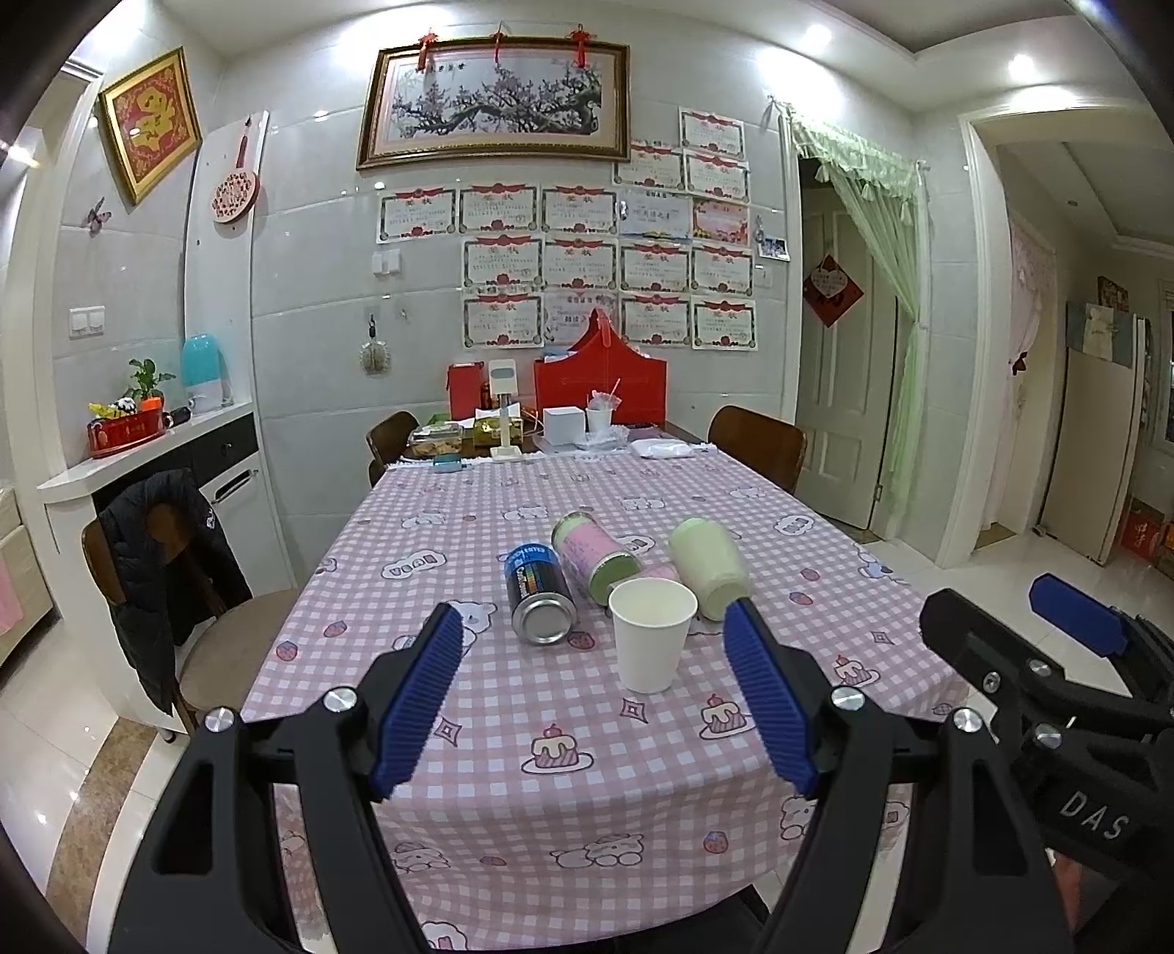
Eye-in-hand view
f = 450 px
Q: Would the blue can at pixel (544, 614) be too wide for fingers opened to 30 mm?
A. Yes B. No
A: A
Q: Relative to the white paper cup at pixel (654, 610), where is the blue can at pixel (544, 614) along the camera's left/right, up/down and forward/back axes?
A. 98 mm left, 18 mm down, 53 mm forward B. 98 mm right, 18 mm down, 53 mm forward
A: A
Q: Is the width of the white paper cup at pixel (654, 610) too great for fingers that open to 100 mm?
A. Yes B. No
A: B
